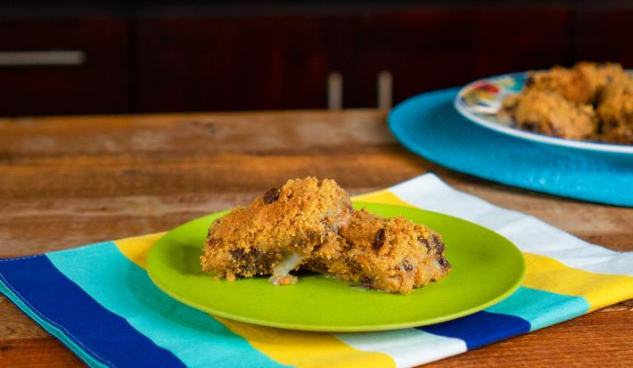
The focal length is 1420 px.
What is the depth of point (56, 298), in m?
0.78
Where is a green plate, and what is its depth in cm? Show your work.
Position in the image: (345, 299)
Edges: (158, 286), (522, 278)
Apparent span = sqrt((522 - 158)^2 + (286 - 278)^2) = 364 px
True span: about 19.2 cm
Depth = focal length * true span / apparent span = 1420 * 19.2 / 364 = 74.9 cm
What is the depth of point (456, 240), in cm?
82.3
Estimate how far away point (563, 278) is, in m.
0.81
